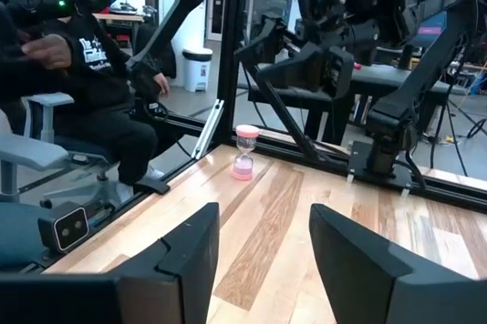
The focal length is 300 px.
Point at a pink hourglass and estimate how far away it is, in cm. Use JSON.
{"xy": [248, 132], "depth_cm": 54.5}
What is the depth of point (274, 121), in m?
0.894
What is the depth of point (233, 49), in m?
0.631
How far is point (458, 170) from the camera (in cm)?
269.0
